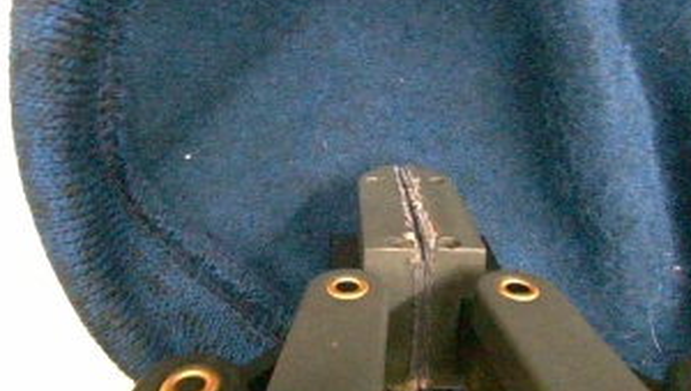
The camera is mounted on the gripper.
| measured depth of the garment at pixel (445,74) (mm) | 126 |
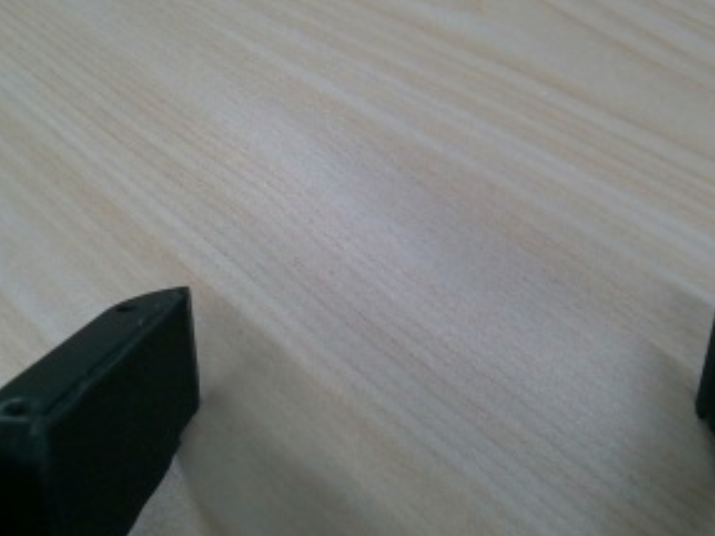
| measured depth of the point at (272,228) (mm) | 119 |
